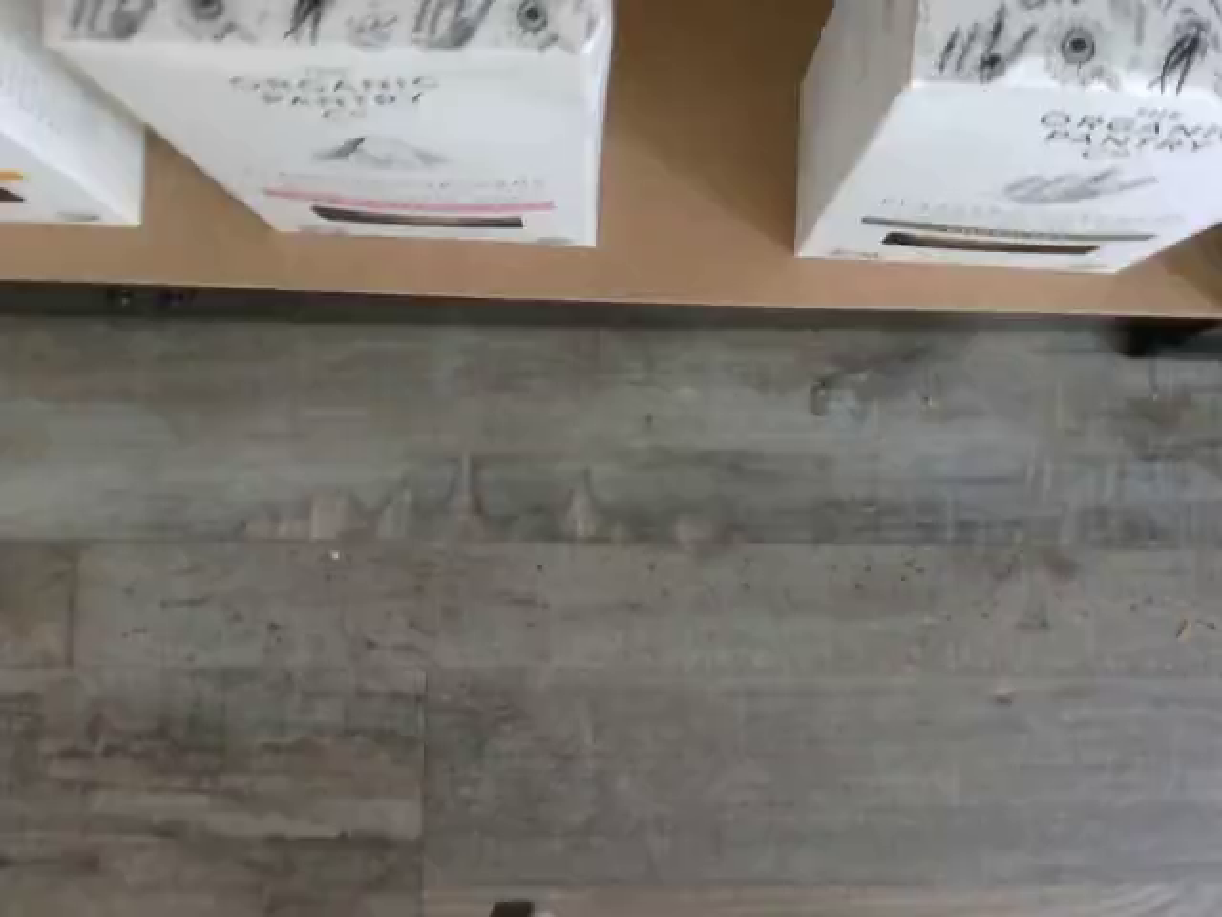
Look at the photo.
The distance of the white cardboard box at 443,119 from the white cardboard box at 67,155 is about fifteen centimetres.
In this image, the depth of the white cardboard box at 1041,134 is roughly twenty-eight centimetres.
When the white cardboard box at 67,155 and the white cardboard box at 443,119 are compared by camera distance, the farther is the white cardboard box at 67,155.
